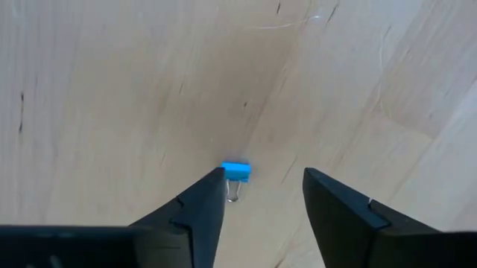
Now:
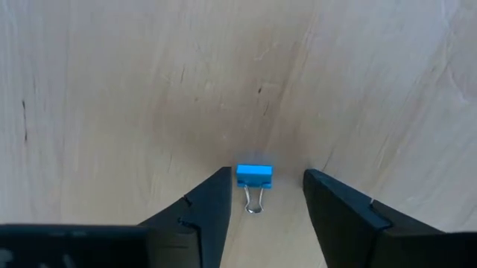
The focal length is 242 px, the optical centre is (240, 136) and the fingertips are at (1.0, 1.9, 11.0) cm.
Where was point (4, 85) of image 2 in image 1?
[4, 79]
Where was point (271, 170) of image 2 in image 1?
[249, 167]
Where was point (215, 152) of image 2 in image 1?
[204, 151]
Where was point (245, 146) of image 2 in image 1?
[229, 147]
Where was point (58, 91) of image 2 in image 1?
[58, 88]
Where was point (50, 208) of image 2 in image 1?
[36, 202]
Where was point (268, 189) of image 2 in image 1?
[246, 183]
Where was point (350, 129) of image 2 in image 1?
[311, 137]
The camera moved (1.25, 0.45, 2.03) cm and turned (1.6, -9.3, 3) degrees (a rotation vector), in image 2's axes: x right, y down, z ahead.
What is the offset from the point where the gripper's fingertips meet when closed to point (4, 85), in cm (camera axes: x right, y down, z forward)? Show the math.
Same point in image 1: (4, 79)
Lens distortion: small
With the camera's turn undone = (4, 79) rotated by (-1.6, 9.3, -3) degrees = (70, 103)
Shift in x = 70 - 4 = 66 px
Pixels from centre = 70 - 240 = -170 px
Depth = (focal length * move right - pixels from centre * move ahead) / shift = (242 * 1.25 - (-170) * 2.03) / 66 = (302.5 - (-345.1)) / 66 = 647.6 / 66 = 9.8 cm
Right of the camera = (x - centre x) * depth / focal length = (4 - 240) * 9.8 / 242 = -9.6 cm
Down from the camera = (y - centre y) * depth / focal length = (85 - 136) * 9.8 / 242 = -2.1 cm
Offset = (right, down, depth) - fingertips = (-9.6, -2.1, 9.8) - (1.0, 1.9, 11.0) = (-10.6, -4.0, -1.2) cm
Between the fingers? no
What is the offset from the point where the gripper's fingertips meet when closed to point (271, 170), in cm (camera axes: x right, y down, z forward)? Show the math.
Same point in image 1: (249, 167)
Lens distortion: small
With the camera's turn undone = (249, 167) rotated by (-1.6, 9.3, -3) degrees = (291, 173)
Shift in x = 291 - 271 = 20 px
Pixels from centre = 291 - 240 = 51 px
Depth = (focal length * move right - pixels from centre * move ahead) / shift = (242 * 1.25 - 51 * 2.03) / 20 = (302.5 - 103.53) / 20 = 198.97 / 20 = 9.9 cm
Right of the camera = (x - centre x) * depth / focal length = (271 - 240) * 9.9 / 242 = 1.3 cm
Down from the camera = (y - centre y) * depth / focal length = (170 - 136) * 9.9 / 242 = 1.4 cm
Offset = (right, down, depth) - fingertips = (1.3, 1.4, 9.9) - (1.0, 1.9, 11.0) = (0.3, -0.5, -1.1) cm
Between the fingers? yes
